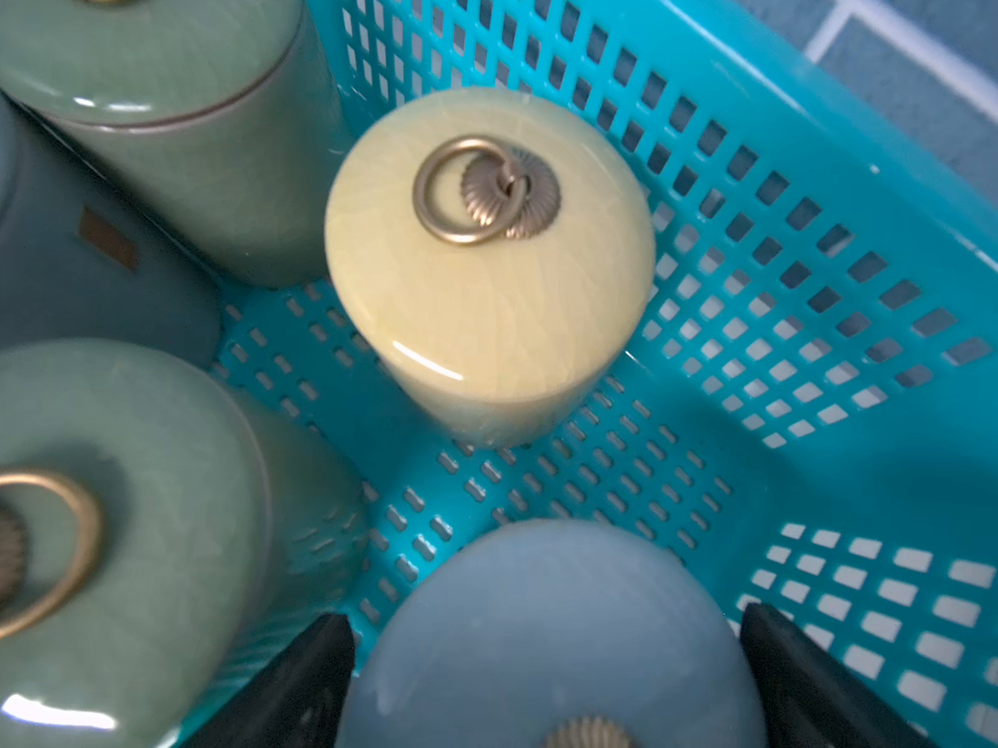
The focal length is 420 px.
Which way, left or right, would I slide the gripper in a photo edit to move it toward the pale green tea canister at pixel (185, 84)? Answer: left
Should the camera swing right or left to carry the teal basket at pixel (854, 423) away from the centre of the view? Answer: left
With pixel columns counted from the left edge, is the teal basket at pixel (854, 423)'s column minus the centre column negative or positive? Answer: positive
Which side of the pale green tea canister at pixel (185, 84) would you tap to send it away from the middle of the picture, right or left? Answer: right
